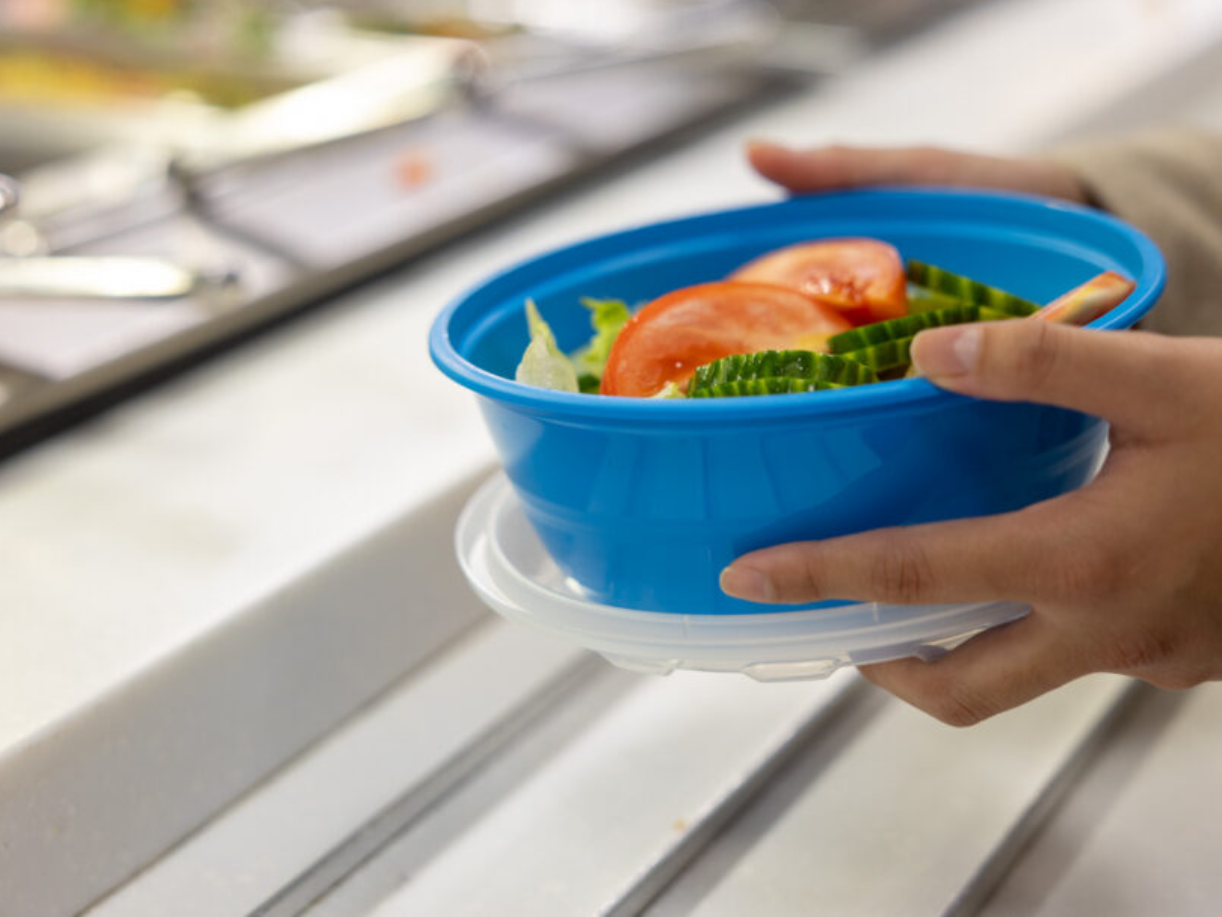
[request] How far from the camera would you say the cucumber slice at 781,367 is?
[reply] about 57.0 cm
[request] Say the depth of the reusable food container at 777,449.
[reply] about 55.8 cm
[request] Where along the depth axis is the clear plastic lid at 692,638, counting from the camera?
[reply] about 58.5 cm
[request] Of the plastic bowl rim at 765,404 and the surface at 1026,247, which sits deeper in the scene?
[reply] the surface at 1026,247
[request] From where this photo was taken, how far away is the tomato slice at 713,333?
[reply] about 60.5 cm
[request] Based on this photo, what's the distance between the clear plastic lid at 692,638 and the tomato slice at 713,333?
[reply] about 8.2 cm
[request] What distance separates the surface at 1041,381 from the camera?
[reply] about 53.5 cm
